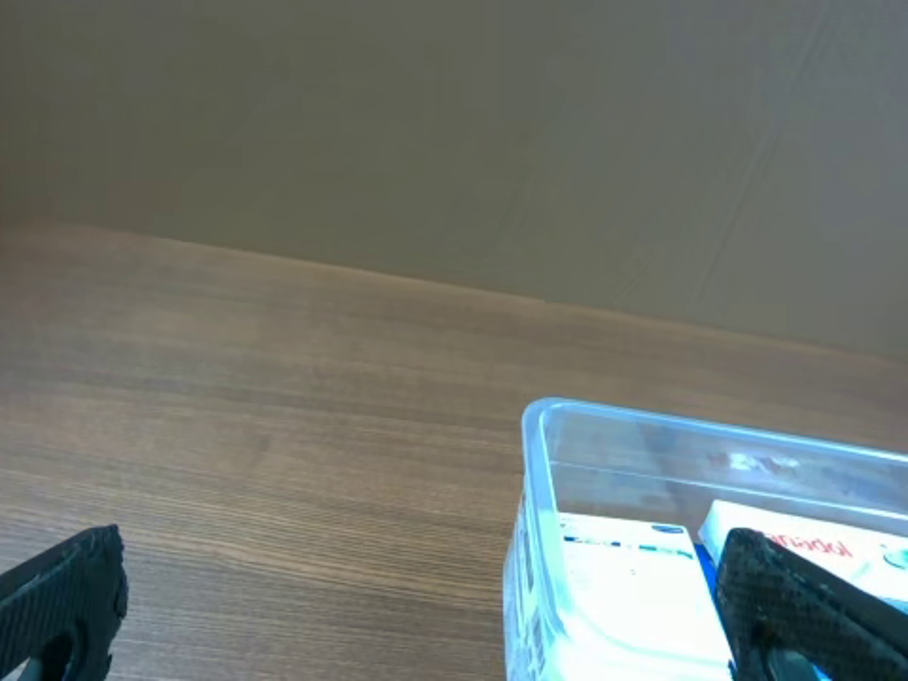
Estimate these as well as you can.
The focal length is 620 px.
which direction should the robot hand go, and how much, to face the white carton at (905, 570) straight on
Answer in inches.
9 right, 6 down

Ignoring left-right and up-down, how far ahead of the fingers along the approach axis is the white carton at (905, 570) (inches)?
5

